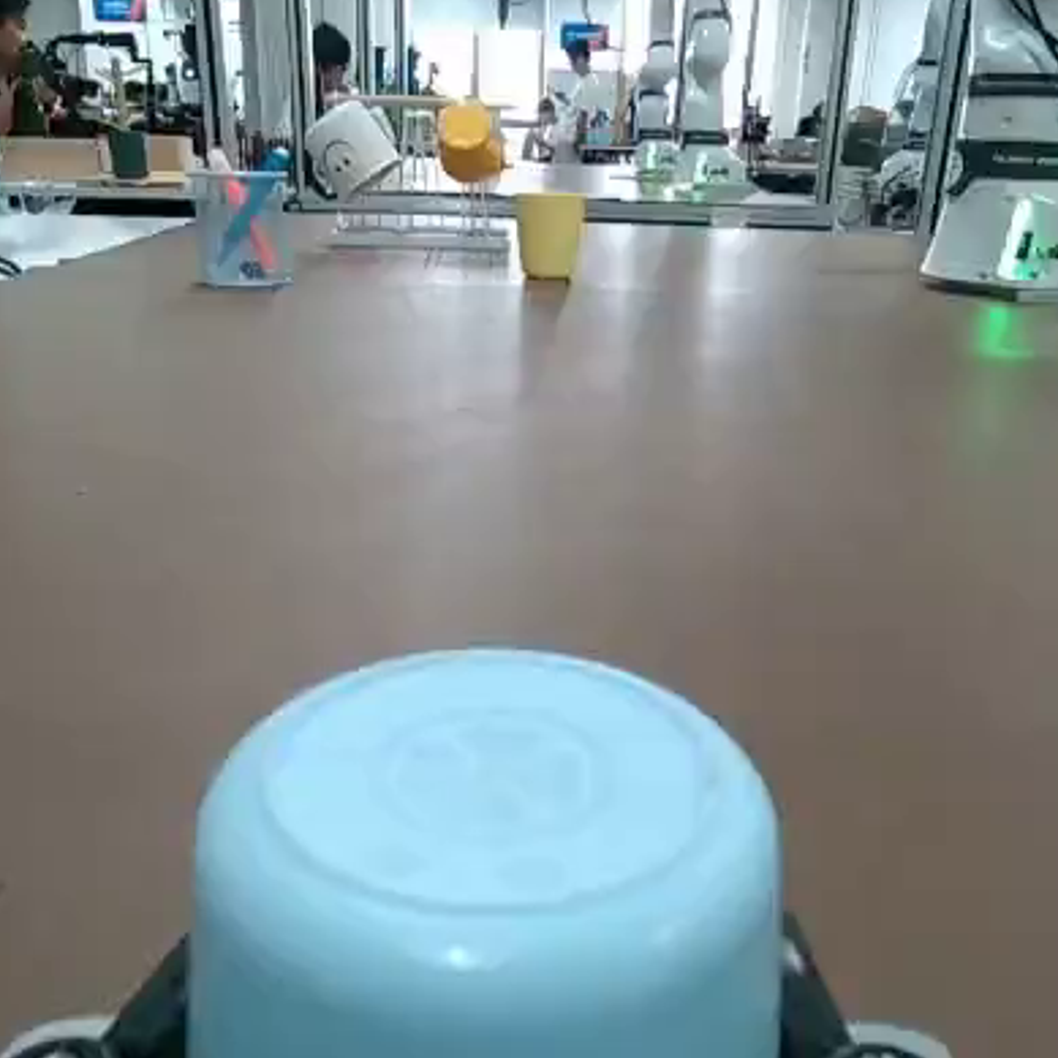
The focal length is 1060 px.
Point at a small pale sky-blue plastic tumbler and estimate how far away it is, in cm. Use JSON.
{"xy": [485, 1004], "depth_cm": 8.6}
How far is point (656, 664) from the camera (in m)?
0.310
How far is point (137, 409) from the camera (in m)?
0.554
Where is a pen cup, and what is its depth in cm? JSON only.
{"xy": [243, 246], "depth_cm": 98.1}
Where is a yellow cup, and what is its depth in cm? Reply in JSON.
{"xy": [550, 218], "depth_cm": 108.3}
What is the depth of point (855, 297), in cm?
103.6
